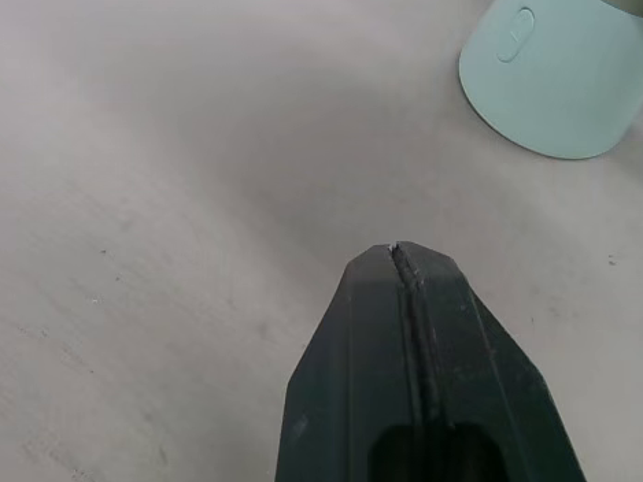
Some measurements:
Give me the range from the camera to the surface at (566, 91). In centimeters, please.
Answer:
19.5
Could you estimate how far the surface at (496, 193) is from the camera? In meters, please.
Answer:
0.198
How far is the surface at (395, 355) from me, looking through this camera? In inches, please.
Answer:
2.5
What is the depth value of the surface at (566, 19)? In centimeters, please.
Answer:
18.1
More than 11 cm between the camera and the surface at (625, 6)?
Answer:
yes
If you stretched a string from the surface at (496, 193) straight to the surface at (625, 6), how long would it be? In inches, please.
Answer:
3.0
